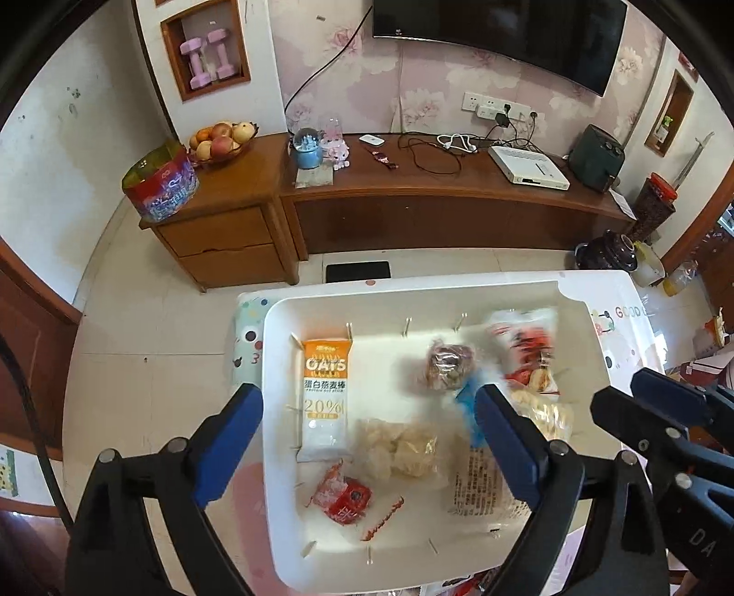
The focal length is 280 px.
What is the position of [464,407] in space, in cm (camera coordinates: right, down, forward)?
(9.8, 9.4, 25.3)

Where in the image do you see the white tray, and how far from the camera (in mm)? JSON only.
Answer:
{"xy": [276, 412], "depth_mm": 211}

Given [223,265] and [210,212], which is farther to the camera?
[223,265]

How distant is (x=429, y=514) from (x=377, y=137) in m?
1.232

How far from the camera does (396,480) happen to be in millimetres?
219

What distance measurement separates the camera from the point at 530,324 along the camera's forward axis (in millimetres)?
246

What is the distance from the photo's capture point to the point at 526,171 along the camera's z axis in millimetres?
891

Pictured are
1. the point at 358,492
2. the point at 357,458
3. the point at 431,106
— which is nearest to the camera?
the point at 358,492

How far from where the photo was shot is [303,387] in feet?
0.888

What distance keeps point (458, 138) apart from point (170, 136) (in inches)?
100.46

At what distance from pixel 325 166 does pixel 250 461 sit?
958 mm

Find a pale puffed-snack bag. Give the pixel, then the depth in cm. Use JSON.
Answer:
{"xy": [399, 447], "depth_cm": 22.3}

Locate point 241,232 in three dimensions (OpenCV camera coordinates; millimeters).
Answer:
(-395, -252, 823)

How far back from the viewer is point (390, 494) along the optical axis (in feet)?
0.725

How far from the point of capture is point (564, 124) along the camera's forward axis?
0.895 meters

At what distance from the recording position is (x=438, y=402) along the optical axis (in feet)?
0.896

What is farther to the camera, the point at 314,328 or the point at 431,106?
the point at 431,106

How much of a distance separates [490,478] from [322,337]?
0.705 ft

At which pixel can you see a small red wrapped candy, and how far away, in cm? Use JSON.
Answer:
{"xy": [343, 498], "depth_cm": 20.4}

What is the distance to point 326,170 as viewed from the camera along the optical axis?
35.95 inches
